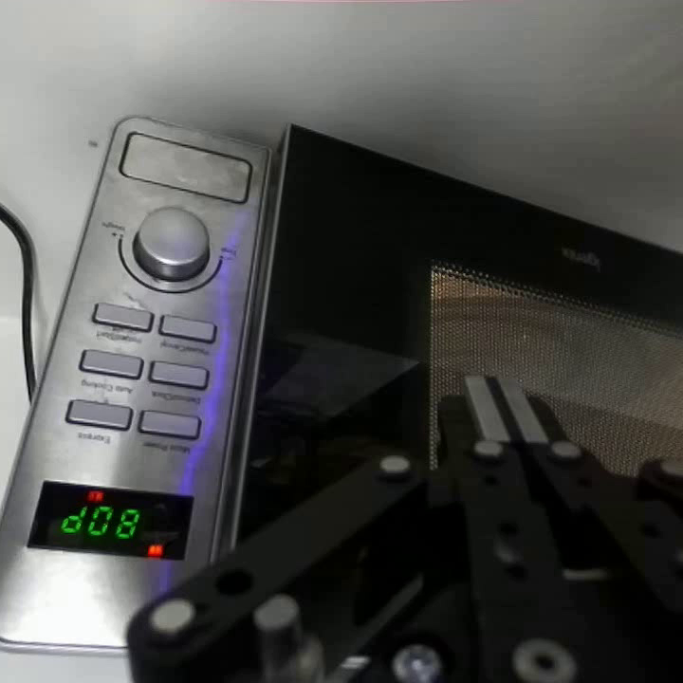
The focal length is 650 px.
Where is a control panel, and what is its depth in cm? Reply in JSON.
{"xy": [78, 602], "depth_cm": 23.0}
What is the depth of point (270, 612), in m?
0.09
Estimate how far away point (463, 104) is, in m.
0.33
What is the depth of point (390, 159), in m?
0.34
